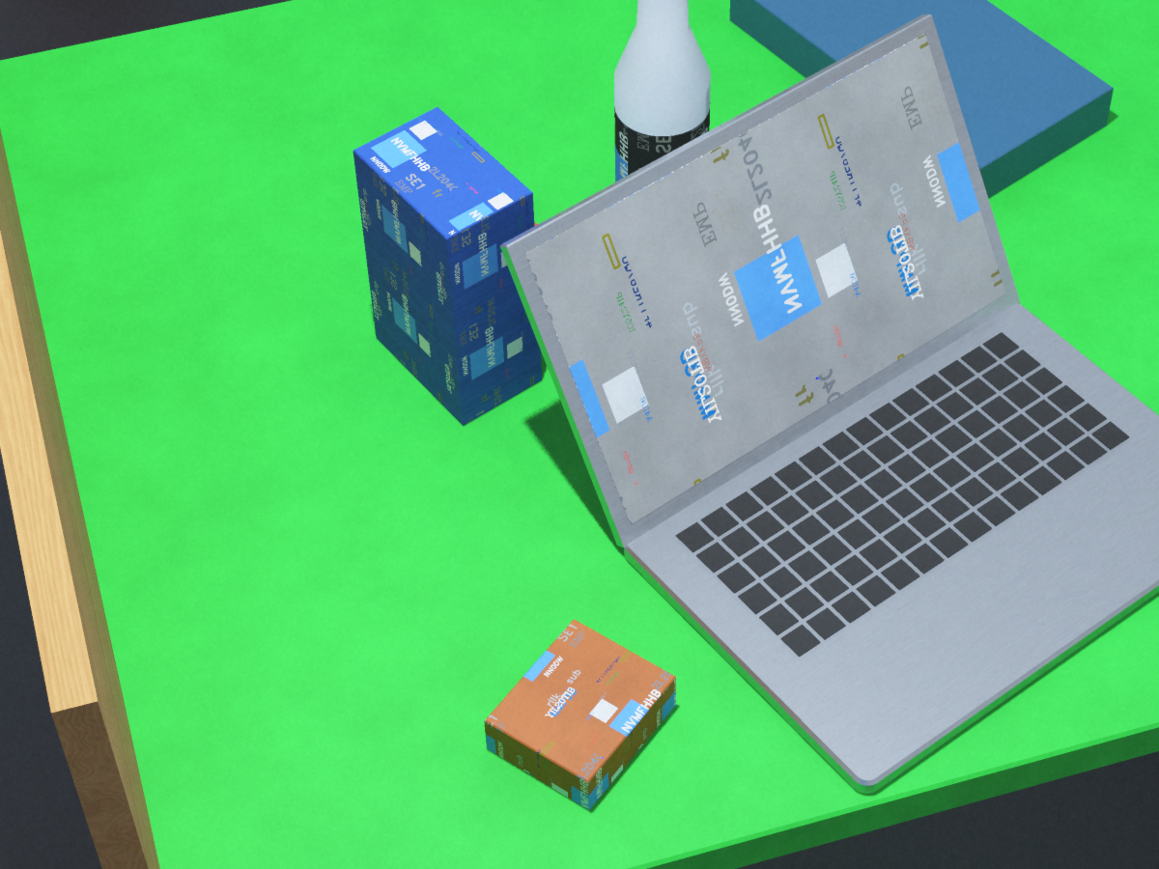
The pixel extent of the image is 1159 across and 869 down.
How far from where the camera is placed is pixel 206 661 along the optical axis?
54.87 inches

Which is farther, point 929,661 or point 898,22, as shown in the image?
point 898,22

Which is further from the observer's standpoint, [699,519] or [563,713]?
[699,519]

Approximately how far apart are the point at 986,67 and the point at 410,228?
1.532ft

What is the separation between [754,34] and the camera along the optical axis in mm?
1736

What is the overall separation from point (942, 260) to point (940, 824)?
93.2cm

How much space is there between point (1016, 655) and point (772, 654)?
13.7cm

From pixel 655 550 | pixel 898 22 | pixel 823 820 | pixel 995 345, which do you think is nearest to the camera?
pixel 823 820

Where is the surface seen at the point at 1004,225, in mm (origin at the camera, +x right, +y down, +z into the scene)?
(282, -139, 1611)

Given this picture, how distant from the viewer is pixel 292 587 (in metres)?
1.43

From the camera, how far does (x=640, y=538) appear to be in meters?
1.43

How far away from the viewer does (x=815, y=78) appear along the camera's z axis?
56.82 inches

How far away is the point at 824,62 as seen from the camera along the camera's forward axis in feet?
5.52

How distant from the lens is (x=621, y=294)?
1.40m

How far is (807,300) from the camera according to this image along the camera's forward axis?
57.68 inches

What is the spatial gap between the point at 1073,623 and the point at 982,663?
61mm

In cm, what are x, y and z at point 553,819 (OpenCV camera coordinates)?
(-1.4, 20.9, 132.0)
